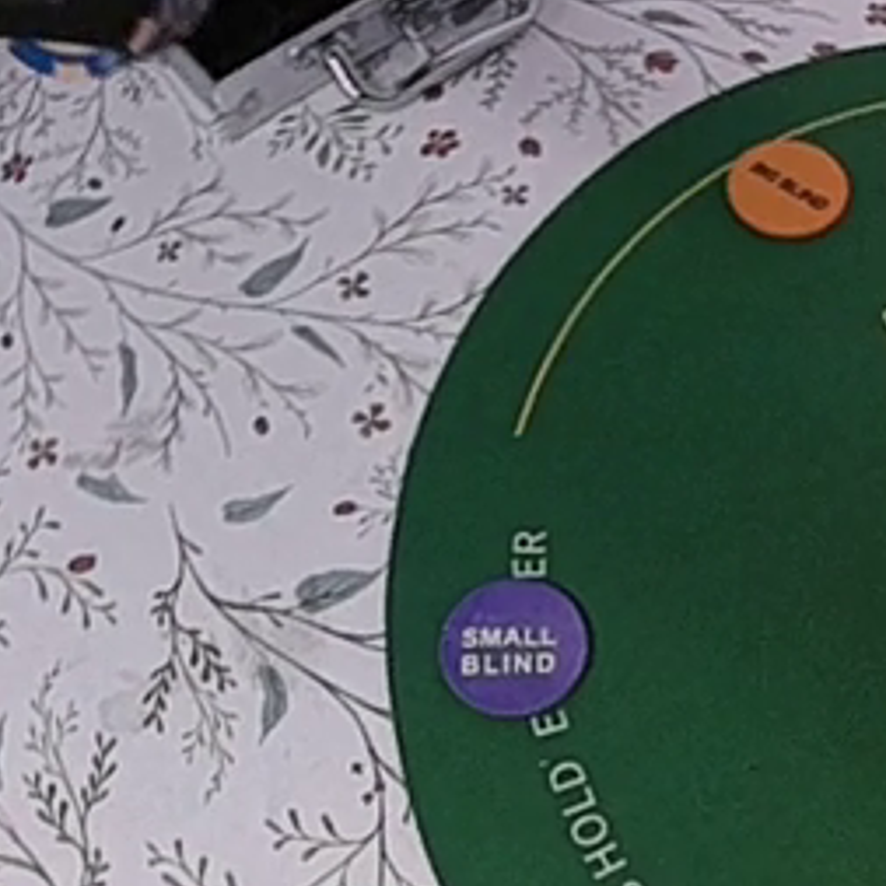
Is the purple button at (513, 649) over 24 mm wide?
yep
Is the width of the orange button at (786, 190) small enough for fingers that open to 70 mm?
yep
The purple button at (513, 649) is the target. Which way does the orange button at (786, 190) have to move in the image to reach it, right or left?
left
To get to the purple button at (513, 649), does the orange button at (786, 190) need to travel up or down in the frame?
down
